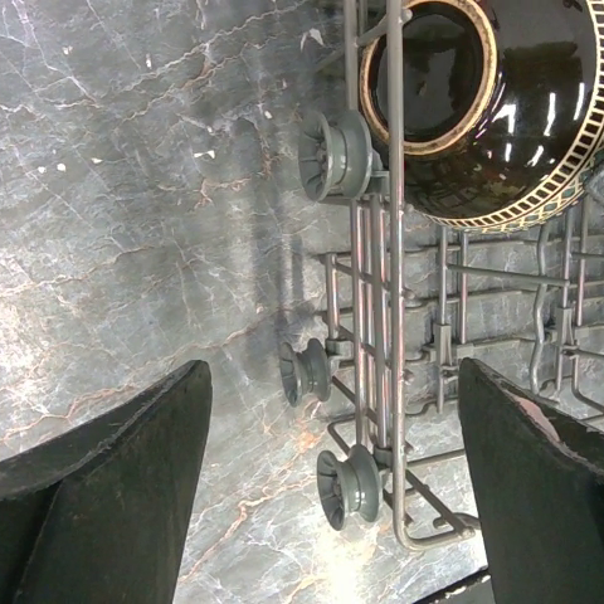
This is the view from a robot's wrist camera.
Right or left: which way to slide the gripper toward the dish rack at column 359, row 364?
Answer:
Right
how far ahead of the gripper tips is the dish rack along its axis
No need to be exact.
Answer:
0.05 m
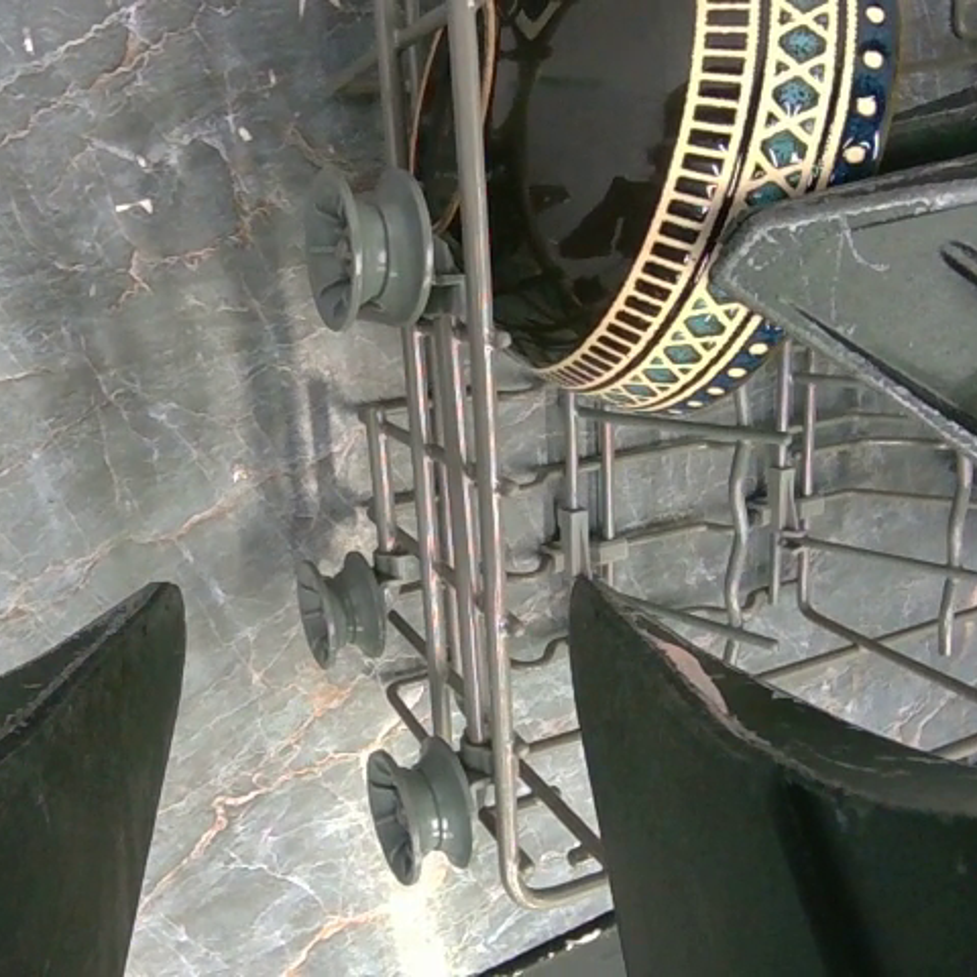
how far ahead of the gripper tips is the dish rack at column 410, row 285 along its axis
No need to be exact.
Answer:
0.05 m
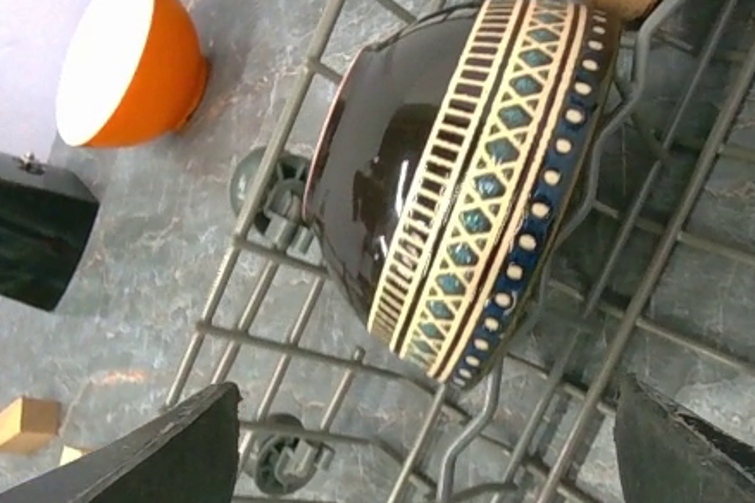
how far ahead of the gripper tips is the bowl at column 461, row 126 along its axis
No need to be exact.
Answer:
0.05 m
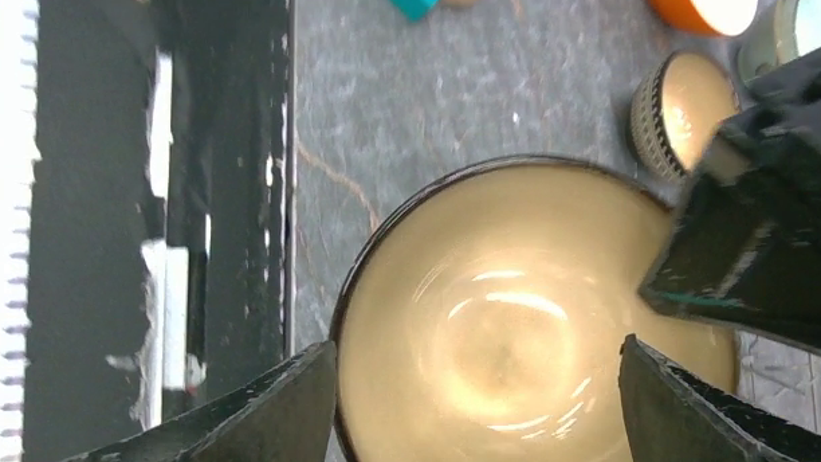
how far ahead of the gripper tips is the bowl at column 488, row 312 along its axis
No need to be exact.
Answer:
0.05 m
